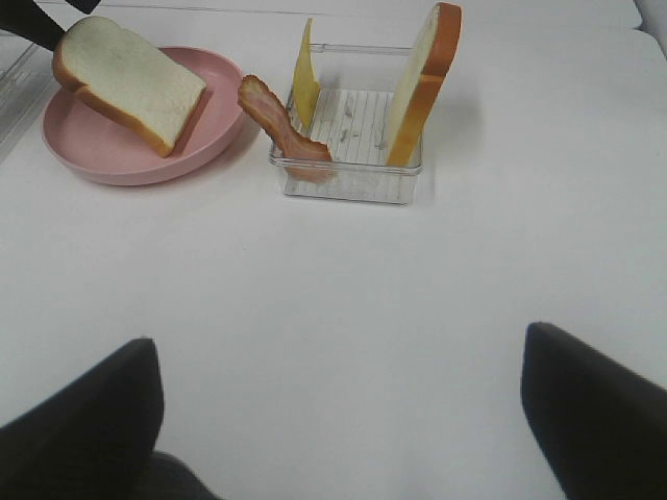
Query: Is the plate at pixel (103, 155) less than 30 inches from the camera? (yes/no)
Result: yes
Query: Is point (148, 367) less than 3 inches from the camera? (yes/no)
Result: no
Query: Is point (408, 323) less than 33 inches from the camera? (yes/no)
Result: yes
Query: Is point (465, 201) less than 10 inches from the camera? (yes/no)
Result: no
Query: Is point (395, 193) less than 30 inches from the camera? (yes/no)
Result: yes
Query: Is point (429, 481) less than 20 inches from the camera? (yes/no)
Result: yes
